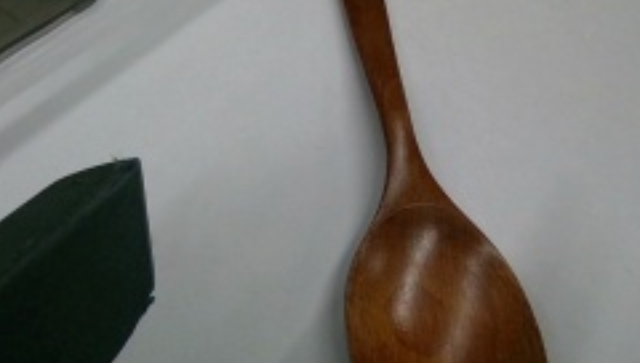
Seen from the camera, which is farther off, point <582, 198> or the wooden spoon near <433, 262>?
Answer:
point <582, 198>
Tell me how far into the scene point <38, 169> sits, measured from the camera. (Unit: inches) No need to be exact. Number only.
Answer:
6
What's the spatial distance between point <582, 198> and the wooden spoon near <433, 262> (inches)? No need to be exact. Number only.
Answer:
2
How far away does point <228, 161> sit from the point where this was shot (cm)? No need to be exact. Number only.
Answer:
17
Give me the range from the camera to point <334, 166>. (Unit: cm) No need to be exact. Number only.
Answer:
16
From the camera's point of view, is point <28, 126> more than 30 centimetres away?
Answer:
Nope.
